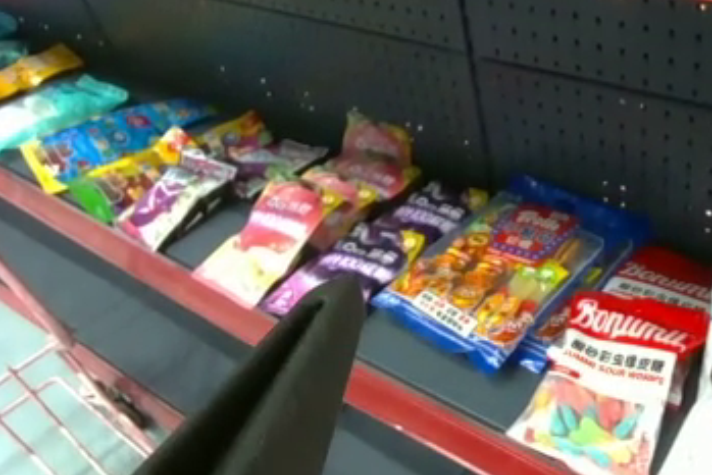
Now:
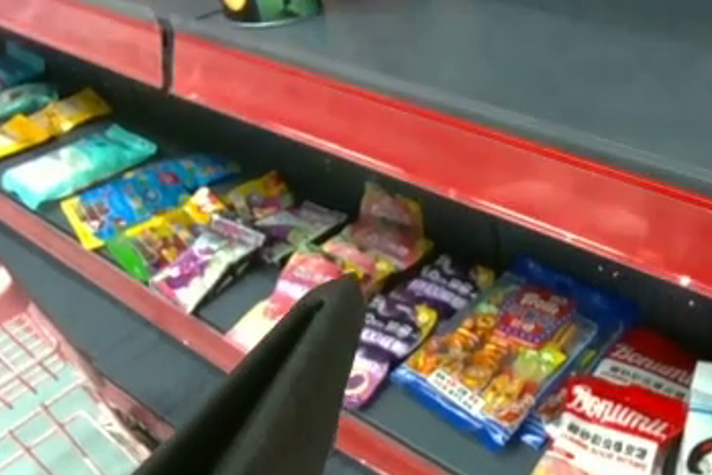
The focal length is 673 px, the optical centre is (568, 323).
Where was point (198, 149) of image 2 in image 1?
[174, 95]
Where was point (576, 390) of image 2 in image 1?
[580, 305]
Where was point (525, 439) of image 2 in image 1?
[524, 363]
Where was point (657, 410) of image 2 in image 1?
[675, 321]
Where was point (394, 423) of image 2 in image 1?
[376, 351]
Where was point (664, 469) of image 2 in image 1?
[684, 388]
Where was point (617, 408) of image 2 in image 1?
[627, 321]
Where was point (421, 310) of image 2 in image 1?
[407, 235]
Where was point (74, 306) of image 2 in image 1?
[56, 278]
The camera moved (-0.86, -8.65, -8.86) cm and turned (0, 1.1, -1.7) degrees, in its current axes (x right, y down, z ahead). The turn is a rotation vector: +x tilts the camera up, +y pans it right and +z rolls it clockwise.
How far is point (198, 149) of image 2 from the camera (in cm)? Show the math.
Match in image 1: (174, 95)
Lens distortion: small
Corrected for the turn = (174, 95) rotated by (0, -1.1, 1.7) degrees = (164, 80)
Parallax in y = 80 - 149 = -69 px
Pixels from centre = 80 - 323 = -243 px
Depth = (focal length * move down - pixels from centre * move ahead) / parallax = (673 * (-8.65) - (-243) * (-8.86)) / (-69) = (-5821.45 - 2152.98) / (-69) = -7974.43 / (-69) = 115.6 cm
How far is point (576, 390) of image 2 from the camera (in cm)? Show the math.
Match in image 1: (580, 305)
Lens distortion: small
Corrected for the turn = (580, 305) rotated by (0, -1.1, 1.7) degrees = (568, 305)
Parallax in y = 305 - 390 = -85 px
Pixels from centre = 305 - 323 = -18 px
Depth = (focal length * move down - pixels from centre * move ahead) / parallax = (673 * (-8.65) - (-18) * (-8.86)) / (-85) = (-5821.45 - 159.48) / (-85) = -5980.93 / (-85) = 70.4 cm
